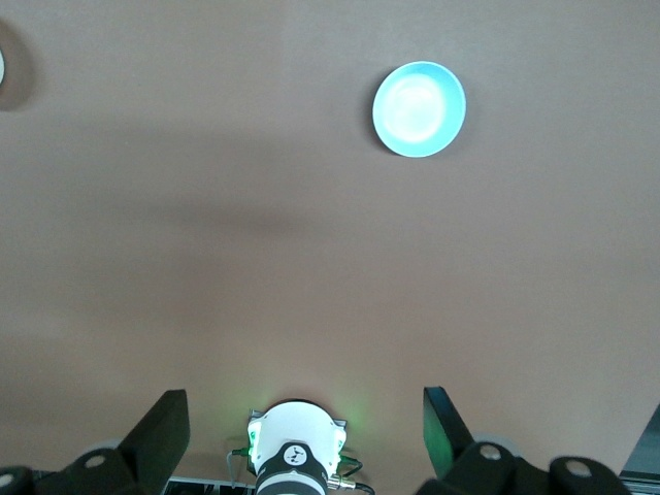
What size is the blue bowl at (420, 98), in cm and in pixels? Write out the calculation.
Actual span ~ 12.3 cm
Edge pixels: (376, 130), (461, 87)
Span in pixels = sqrt((461 - 376)**2 + (130 - 87)**2) = 95 px
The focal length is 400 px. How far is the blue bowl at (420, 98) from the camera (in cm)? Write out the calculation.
Depth = focal length * actual span / span in pixels = 400 * 12.3 / 95 = 51.8 cm
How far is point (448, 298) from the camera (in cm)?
66.9
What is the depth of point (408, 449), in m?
0.80
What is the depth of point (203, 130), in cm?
57.0
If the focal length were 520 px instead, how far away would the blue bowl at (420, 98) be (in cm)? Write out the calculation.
Depth = focal length * actual span / span in pixels = 520 * 12.3 / 95 = 67.3 cm
